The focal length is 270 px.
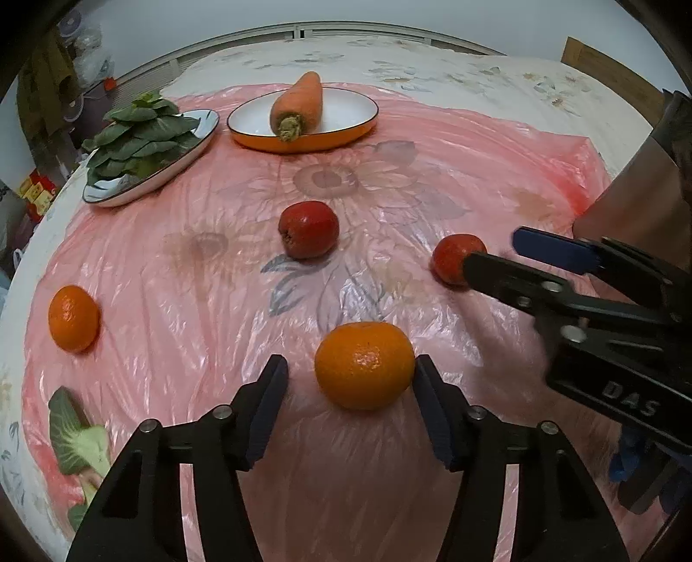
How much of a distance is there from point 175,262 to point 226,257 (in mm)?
38

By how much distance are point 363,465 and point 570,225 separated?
0.295m

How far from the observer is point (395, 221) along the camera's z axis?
0.573ft

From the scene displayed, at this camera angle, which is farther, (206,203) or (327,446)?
(206,203)

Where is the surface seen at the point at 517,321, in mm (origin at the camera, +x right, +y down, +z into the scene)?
(105, 18, 140)

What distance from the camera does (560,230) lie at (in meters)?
0.192

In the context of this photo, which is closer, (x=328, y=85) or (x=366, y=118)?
(x=366, y=118)

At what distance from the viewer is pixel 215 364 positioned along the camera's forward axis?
118 millimetres

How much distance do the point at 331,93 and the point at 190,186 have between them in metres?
0.229

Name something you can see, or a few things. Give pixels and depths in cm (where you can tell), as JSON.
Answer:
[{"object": "pink plastic sheet", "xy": [433, 151], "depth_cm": 22.7}, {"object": "loose green leaf", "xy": [76, 437]}, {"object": "orange-rimmed plate", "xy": [346, 130], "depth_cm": 21.3}, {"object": "carrot", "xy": [299, 104], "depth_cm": 19.4}, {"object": "white plate", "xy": [143, 186], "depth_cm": 17.7}]

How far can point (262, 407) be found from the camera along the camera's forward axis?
85 millimetres

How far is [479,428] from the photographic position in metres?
0.066

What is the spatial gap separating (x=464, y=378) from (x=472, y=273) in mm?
54

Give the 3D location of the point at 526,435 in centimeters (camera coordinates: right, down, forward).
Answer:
(5.8, 4.7, 6.2)

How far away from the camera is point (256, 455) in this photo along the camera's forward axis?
0.228 feet

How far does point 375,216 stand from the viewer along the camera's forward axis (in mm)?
176

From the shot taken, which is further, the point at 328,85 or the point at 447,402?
the point at 328,85

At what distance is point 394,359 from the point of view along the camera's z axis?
104 millimetres
